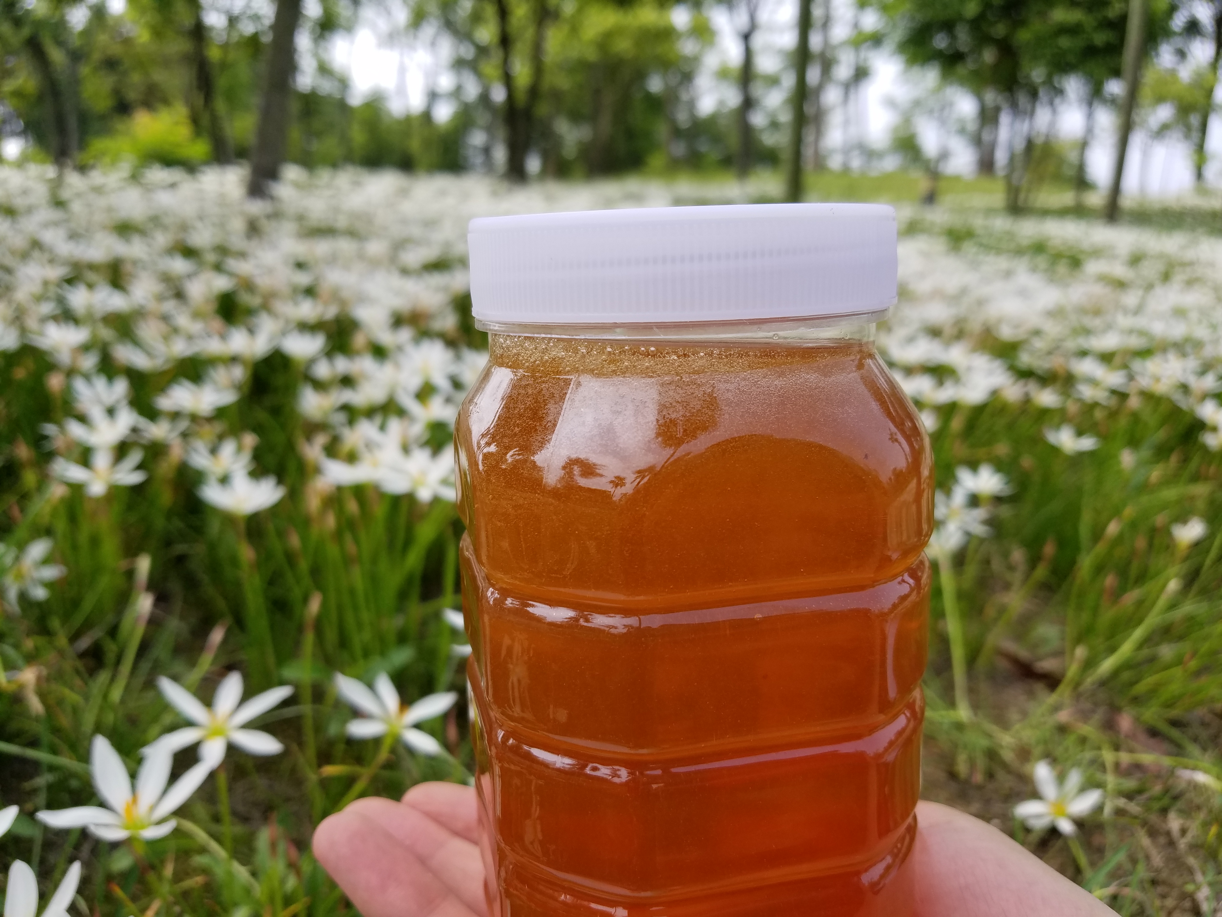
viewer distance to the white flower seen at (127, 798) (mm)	328
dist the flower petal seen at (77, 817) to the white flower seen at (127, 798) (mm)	16
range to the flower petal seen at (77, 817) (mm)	315
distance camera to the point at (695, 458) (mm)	299
